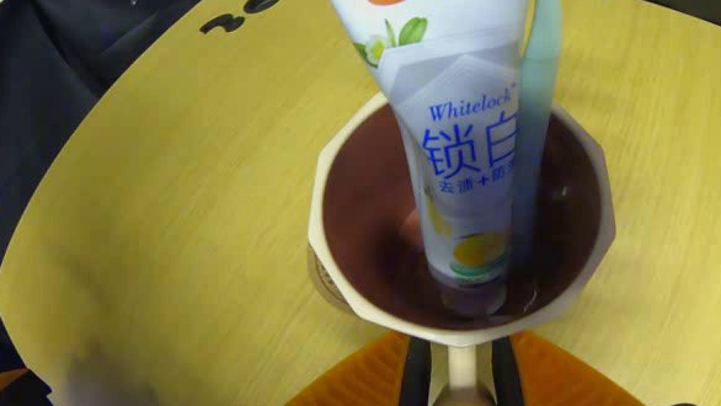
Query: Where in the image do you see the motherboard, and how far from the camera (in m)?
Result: I don't see the motherboard anywhere in the frame.
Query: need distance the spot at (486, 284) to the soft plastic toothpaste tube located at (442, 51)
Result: Approx. 0.092 m
